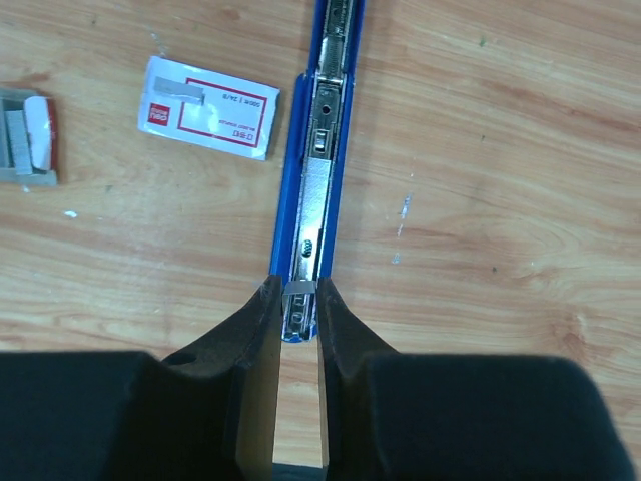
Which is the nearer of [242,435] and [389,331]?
[242,435]

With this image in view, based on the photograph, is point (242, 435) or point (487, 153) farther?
point (487, 153)

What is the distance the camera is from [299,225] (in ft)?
0.66

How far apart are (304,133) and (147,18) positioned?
106mm

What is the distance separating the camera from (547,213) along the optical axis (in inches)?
9.62

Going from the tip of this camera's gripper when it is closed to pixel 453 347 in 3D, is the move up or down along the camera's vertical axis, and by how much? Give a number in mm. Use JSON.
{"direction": "down", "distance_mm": 51}

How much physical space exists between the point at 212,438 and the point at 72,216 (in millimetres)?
207

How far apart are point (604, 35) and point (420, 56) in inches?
4.50

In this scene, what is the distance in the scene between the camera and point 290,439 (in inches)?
9.85

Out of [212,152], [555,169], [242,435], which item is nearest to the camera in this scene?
[242,435]

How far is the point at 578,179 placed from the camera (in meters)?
0.24

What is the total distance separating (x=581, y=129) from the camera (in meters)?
0.24

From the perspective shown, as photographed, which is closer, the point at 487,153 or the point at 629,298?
the point at 487,153

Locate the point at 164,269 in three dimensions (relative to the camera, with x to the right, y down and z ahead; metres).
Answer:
(-0.089, 0.018, 0.226)

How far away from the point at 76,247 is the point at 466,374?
23.9 centimetres

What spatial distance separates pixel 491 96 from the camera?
230 mm

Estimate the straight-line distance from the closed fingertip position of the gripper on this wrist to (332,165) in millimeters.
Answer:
76

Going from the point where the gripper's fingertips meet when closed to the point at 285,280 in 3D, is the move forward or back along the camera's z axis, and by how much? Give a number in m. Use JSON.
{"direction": "forward", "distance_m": 0.072}

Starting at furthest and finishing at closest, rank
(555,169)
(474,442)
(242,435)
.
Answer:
(555,169), (242,435), (474,442)

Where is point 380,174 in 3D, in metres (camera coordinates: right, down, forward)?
(0.037, -0.037, 0.230)

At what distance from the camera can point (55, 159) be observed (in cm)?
21.1

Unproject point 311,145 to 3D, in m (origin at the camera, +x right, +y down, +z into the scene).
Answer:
(-0.003, -0.047, 0.198)

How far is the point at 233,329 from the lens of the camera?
0.09 metres

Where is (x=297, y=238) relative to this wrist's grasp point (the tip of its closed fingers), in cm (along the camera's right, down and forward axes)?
(-0.4, -1.9, 5.3)

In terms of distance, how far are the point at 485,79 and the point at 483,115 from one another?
0.02 meters

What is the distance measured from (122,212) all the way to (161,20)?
0.11 m

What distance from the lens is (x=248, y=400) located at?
0.218ft
